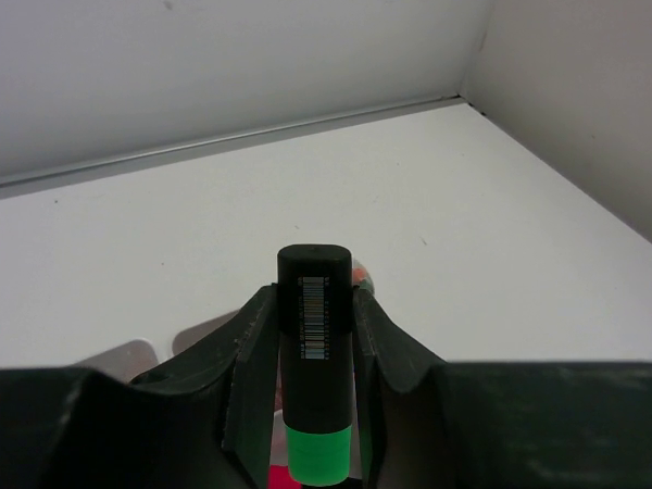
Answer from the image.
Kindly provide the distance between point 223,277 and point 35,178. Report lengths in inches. 10 in
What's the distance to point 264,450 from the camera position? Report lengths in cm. 10 cm
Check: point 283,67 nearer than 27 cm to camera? nope
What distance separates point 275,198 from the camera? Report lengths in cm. 47 cm
